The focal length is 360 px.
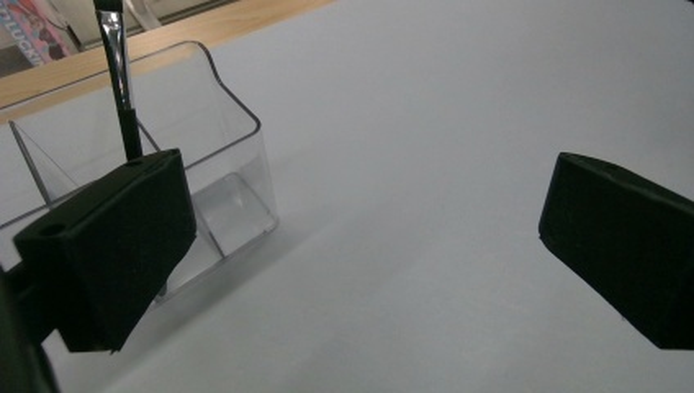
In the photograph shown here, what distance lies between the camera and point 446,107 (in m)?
0.305

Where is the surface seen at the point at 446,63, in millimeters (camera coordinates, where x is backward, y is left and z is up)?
(-341, -95, 129)

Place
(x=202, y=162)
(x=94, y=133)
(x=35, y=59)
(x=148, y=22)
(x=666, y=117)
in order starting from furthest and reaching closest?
(x=148, y=22) → (x=35, y=59) → (x=666, y=117) → (x=94, y=133) → (x=202, y=162)

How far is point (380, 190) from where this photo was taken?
252mm

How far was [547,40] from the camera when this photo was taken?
37.0 centimetres

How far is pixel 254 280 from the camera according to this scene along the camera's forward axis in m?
0.210

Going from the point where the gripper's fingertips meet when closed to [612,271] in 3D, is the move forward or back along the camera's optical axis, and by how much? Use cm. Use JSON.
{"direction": "back", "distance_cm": 3.6}

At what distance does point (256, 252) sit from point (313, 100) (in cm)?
14.6

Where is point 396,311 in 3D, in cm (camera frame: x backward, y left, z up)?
(-20.3, -2.8, -6.6)

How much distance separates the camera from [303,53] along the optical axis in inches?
13.43

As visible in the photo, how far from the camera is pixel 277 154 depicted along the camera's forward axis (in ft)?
0.875

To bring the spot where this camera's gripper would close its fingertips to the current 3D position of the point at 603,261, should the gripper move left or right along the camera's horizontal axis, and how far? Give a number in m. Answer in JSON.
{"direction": "right", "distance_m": 0.049}

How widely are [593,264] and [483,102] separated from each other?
26.3 centimetres

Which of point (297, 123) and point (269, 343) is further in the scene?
point (297, 123)

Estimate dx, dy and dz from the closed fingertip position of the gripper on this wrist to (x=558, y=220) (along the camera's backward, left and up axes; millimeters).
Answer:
(23, -46, -10)

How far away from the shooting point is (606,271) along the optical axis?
0.241ft

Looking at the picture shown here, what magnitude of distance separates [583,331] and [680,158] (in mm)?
187

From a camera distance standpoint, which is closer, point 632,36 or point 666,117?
point 666,117

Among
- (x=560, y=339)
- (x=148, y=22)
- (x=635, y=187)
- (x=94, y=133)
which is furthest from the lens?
(x=148, y=22)

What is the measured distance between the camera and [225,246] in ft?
0.673

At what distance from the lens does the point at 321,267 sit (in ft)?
0.711

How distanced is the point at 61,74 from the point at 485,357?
0.437 m

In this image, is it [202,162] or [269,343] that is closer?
[202,162]

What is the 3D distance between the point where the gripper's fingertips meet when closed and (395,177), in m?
0.155

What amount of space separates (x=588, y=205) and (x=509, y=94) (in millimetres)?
276

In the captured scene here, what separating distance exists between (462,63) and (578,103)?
0.109 meters

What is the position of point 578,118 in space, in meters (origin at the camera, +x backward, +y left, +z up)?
(-0.303, -0.199, 0.067)
